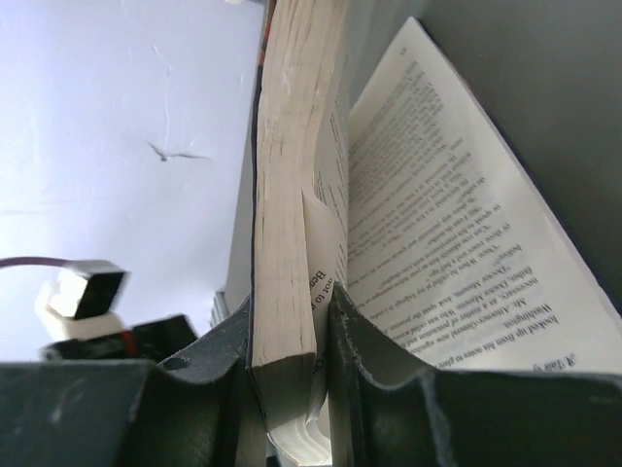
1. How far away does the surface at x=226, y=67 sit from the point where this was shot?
Approximately 57.7 cm.
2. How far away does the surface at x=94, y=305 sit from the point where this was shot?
Approximately 30.2 cm.
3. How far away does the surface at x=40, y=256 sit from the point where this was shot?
Approximately 60.2 cm.
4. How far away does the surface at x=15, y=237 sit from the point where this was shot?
Approximately 57.7 cm.
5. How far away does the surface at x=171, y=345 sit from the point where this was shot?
Approximately 33.6 cm.
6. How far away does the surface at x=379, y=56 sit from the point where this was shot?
Approximately 25.4 cm.
